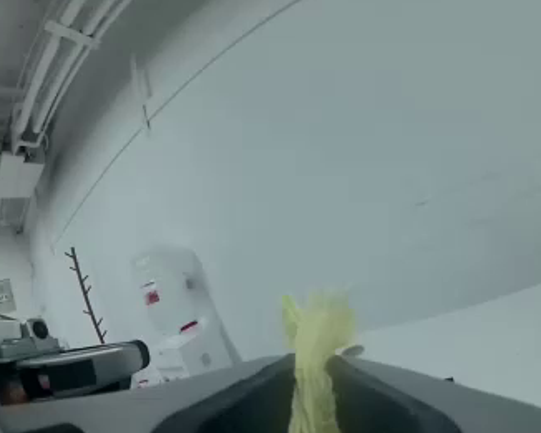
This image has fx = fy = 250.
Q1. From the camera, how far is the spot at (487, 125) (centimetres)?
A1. 61 centimetres

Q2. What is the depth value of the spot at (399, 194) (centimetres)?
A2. 79 centimetres

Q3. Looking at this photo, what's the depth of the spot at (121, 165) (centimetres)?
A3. 173 centimetres

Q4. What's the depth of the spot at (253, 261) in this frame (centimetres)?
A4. 114 centimetres

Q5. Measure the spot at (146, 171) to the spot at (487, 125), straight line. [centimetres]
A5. 176 centimetres

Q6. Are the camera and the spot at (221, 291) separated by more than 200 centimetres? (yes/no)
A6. No

